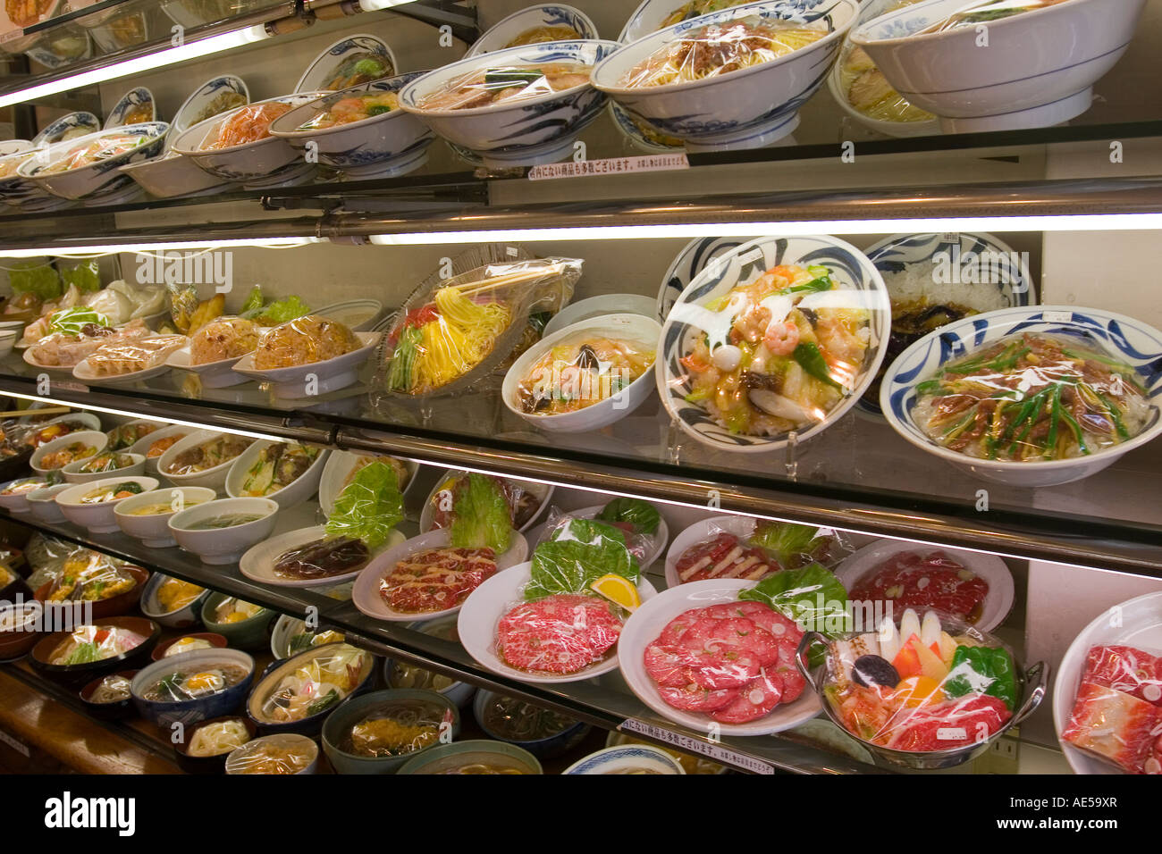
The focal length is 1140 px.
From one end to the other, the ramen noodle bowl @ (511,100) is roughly seventeen centimetres.
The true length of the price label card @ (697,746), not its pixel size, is fourteen centimetres.
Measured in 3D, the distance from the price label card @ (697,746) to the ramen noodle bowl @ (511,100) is fifty-eight centimetres.
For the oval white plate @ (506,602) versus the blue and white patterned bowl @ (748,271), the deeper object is the oval white plate.
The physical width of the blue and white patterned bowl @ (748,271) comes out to twenty-two centimetres.
